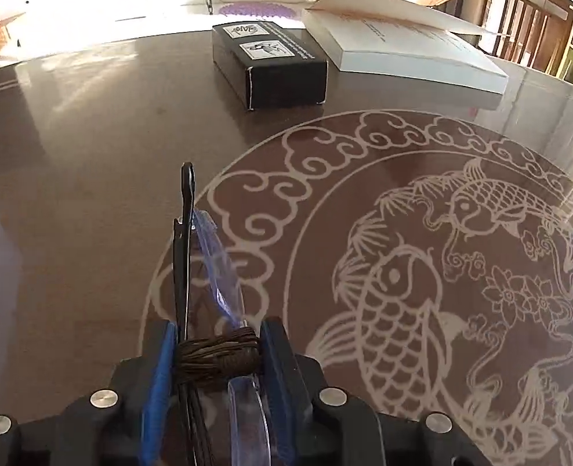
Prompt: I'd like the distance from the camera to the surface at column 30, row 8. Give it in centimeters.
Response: roughly 173.0 cm

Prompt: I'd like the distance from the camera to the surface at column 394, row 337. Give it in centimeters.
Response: roughly 13.8 cm

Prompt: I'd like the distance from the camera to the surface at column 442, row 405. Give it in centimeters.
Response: roughly 12.0 cm

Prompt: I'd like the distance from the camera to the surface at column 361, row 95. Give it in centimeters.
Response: roughly 26.6 cm

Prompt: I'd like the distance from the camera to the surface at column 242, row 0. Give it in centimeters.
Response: roughly 212.8 cm

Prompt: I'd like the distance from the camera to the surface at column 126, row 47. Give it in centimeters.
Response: roughly 31.5 cm

